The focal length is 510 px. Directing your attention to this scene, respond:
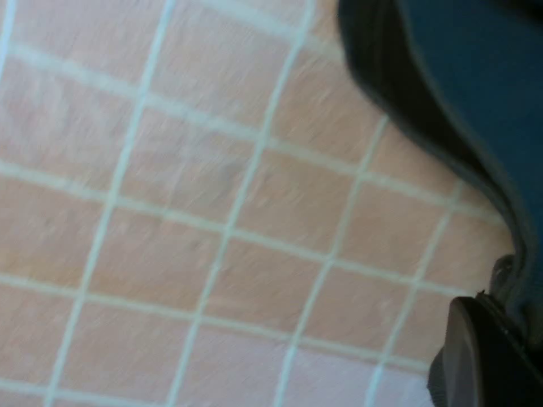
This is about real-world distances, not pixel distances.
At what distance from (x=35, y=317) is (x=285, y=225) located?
4.23 inches

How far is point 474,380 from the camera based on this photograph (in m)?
0.093

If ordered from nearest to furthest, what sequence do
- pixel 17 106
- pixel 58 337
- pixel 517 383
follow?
1. pixel 517 383
2. pixel 17 106
3. pixel 58 337

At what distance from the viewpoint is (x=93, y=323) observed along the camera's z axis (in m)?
0.217

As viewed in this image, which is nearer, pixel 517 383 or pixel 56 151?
pixel 517 383

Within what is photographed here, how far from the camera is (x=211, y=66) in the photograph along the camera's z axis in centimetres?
19.9

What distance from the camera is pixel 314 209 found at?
8.85 inches

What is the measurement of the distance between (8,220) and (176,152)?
0.220ft

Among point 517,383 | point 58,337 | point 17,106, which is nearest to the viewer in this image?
point 517,383

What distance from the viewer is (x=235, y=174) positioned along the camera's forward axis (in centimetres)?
21.3

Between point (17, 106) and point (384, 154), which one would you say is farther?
point (384, 154)

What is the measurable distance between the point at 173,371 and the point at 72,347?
44 millimetres

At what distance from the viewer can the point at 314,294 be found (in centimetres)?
23.6

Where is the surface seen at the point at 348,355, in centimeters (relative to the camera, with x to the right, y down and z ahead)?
(3.8, 7.5, 24.8)

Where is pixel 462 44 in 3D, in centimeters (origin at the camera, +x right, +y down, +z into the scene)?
(8.2, -6.8, 21.6)

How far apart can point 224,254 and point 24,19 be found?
4.48 inches

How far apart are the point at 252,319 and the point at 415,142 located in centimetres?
10.8

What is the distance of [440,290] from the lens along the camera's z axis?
9.90 inches

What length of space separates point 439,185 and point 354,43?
78mm

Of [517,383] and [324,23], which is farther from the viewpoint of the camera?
[324,23]

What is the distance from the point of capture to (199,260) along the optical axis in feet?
0.721

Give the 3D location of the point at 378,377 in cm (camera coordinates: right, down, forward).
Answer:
(5.4, 8.8, 25.6)

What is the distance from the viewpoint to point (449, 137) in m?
0.222
